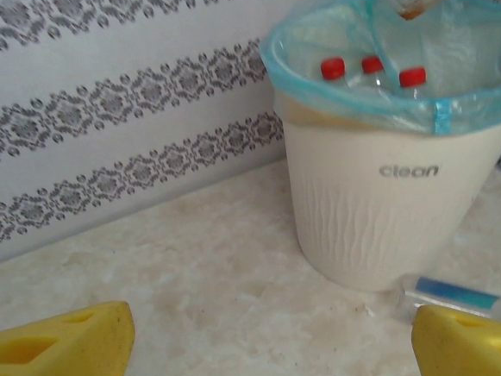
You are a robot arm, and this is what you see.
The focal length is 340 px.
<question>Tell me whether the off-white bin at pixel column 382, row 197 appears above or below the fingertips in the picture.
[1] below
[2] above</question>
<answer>[2] above</answer>
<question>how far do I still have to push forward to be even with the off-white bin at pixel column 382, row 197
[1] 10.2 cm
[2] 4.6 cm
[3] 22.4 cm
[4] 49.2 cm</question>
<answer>[3] 22.4 cm</answer>
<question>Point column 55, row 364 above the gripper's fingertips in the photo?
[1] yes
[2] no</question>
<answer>[2] no</answer>
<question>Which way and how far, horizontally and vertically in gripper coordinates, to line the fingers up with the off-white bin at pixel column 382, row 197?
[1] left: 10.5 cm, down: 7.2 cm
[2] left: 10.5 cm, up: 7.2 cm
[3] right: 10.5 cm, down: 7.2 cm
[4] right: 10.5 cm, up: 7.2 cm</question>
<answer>[3] right: 10.5 cm, down: 7.2 cm</answer>
